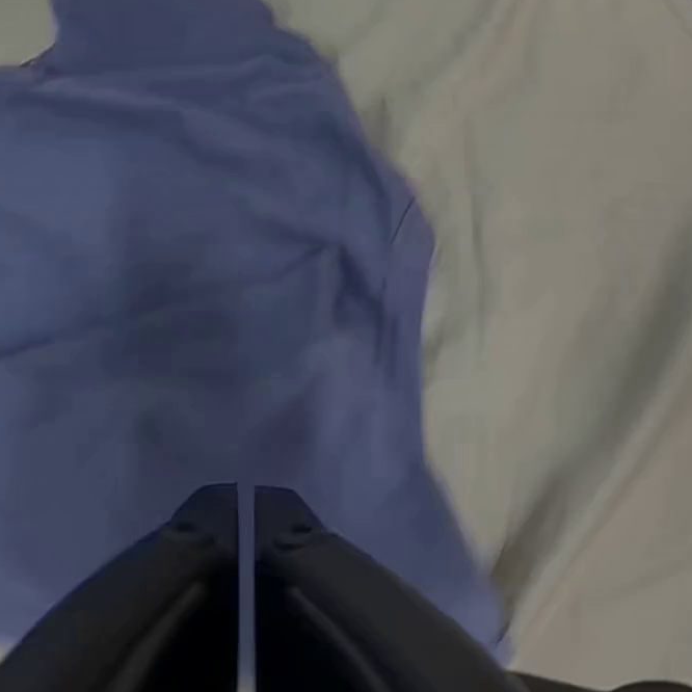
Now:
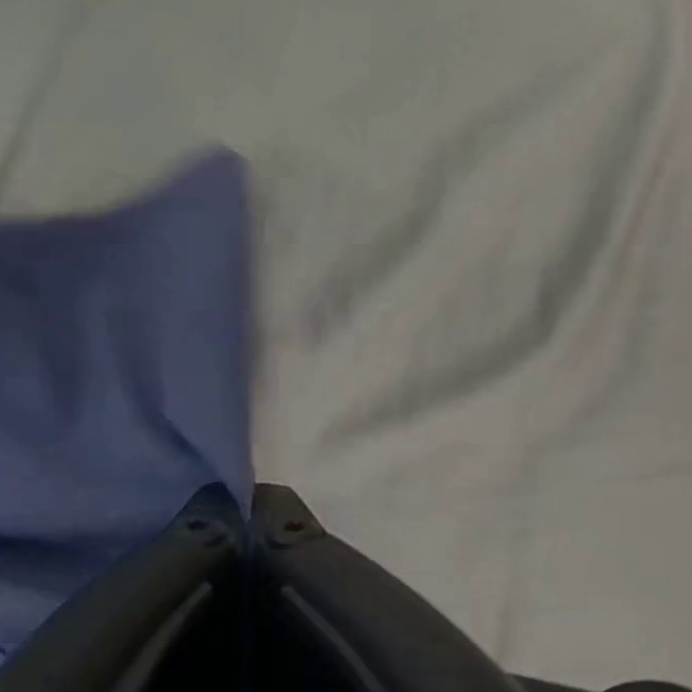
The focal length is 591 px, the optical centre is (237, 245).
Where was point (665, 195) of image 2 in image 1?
out of view
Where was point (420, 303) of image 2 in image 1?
[373, 55]
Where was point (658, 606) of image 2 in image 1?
[584, 196]
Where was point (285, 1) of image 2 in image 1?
out of view
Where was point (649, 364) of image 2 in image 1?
[536, 71]
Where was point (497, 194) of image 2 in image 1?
[417, 7]
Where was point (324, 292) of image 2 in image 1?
[316, 57]
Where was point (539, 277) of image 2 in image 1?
[449, 38]
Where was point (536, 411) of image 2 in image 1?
[456, 94]
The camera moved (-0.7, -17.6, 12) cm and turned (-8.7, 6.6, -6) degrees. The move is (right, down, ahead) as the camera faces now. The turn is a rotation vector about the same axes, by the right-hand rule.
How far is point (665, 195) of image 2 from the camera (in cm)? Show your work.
Same point in image 1: out of view, so can't triangulate
Estimated depth ≈ 21.9 cm
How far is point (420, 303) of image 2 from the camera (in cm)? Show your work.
Same point in image 1: (373, 55)
Lens distortion: too large to triangulate
Estimated depth ≈ 20.2 cm
